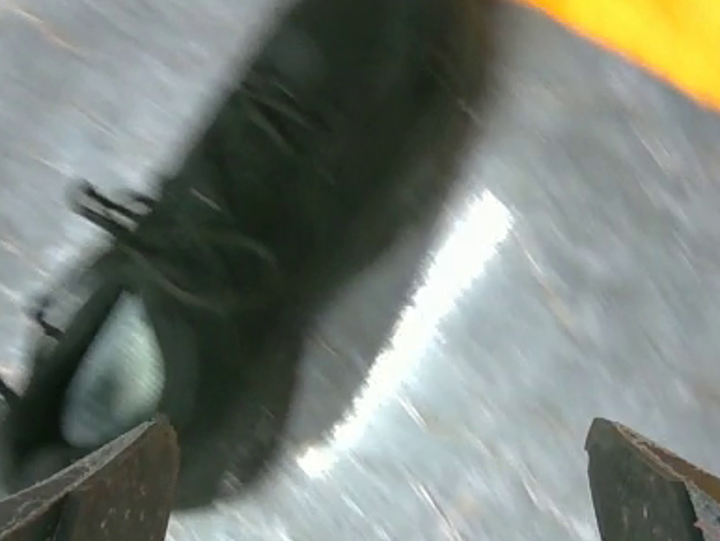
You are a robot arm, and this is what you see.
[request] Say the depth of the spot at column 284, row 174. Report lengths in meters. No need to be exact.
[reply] It's 0.27 metres away.
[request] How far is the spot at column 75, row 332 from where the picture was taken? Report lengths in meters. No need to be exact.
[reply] Estimated at 0.30 metres.
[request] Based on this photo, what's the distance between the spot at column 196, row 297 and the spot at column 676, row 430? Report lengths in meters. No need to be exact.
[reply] Looks like 0.19 metres.
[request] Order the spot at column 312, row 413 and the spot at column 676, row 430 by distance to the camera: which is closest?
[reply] The spot at column 676, row 430 is the nearer one.
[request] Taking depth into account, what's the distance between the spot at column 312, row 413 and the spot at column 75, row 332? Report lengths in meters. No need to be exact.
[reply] Approximately 0.11 metres.
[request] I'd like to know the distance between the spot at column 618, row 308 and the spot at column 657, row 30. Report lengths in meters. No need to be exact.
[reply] About 0.11 metres.
